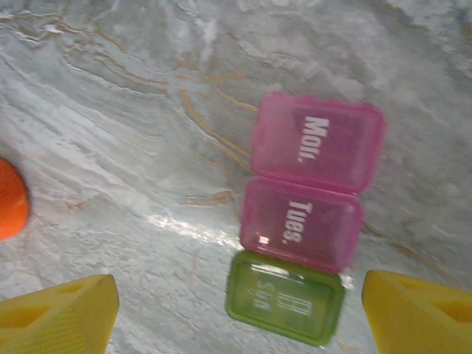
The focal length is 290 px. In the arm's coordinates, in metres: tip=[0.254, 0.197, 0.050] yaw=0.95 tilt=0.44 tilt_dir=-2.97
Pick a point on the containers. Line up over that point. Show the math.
Containers: at (302, 222)
Where the gripper would land: (252, 267)
Offset right in the image ~ 0.019 m
Offset up in the image ~ 0.018 m
Image right, in the arm's axes = (cos(yaw), sin(yaw)) = (cos(0.95), sin(0.95)) = (0.582, 0.813)
Image up, in the arm's axes = (-sin(yaw), cos(yaw)) = (-0.813, 0.582)
Move = offset right * image right + offset up * image up = 0.019 * (0.582, 0.813) + 0.018 * (-0.813, 0.582) = (-0.004, 0.026) m
New position = tip + move = (0.254, 0.197) + (-0.004, 0.026) = (0.250, 0.223) m
Length of the move = sqrt((-0.004)**2 + 0.026**2) = 0.026 m
Lined up before moving (within 0.02 m)? 0.026 >= 0.02, so no
